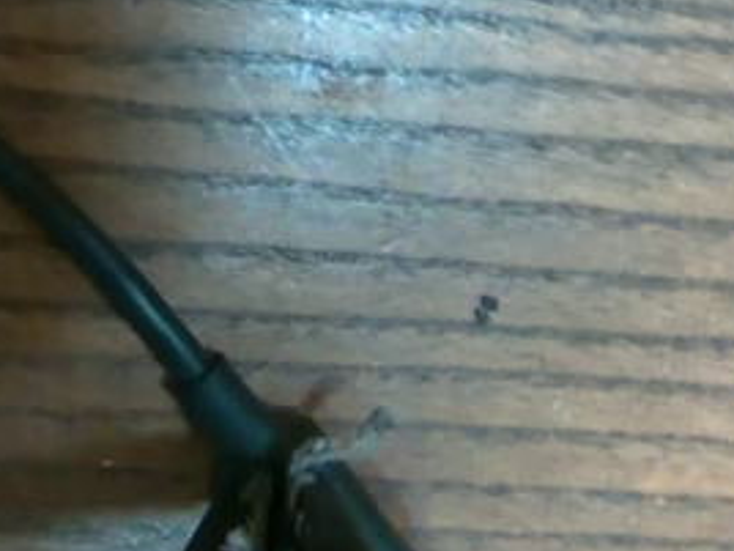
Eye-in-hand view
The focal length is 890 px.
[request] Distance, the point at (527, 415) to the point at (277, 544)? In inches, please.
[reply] Approx. 1.4 inches
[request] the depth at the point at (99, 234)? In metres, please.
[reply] Approx. 0.094 metres
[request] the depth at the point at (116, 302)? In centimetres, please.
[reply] Approx. 9.6 centimetres
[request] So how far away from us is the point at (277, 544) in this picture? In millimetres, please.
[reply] Approx. 100 millimetres
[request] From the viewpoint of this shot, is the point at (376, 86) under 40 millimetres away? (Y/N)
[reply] N
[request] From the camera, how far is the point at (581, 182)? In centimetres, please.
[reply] Approx. 10.9 centimetres
